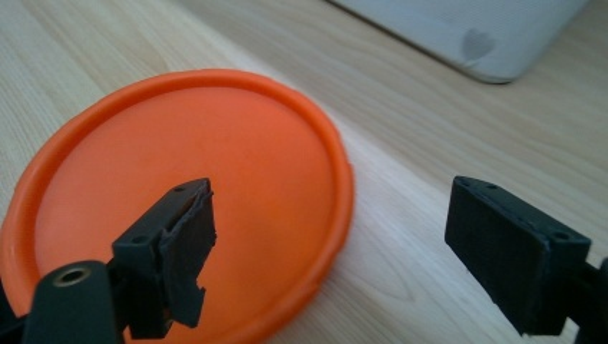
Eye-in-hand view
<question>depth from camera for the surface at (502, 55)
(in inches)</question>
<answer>About 7.1 inches</answer>
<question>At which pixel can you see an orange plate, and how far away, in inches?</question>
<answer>(237, 165), 6.6 inches</answer>
